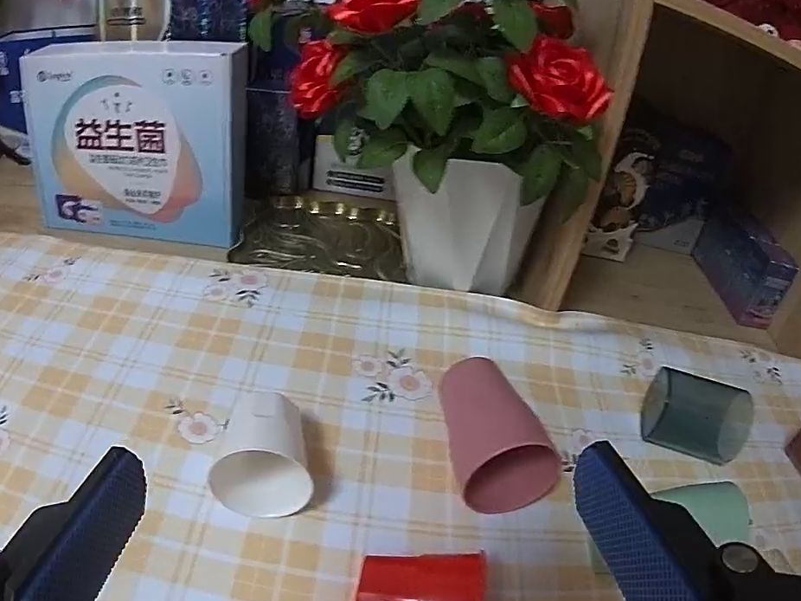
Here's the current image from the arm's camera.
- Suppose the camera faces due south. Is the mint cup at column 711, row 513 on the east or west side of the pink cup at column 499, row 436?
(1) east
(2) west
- 2
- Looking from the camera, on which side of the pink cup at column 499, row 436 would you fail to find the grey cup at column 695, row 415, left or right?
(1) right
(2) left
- 2
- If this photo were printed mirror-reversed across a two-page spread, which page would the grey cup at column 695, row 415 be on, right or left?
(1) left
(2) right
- 1
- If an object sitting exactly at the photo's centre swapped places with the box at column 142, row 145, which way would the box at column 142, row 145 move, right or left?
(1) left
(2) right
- 2
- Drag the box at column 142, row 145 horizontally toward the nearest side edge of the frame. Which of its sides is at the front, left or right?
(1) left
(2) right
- 1
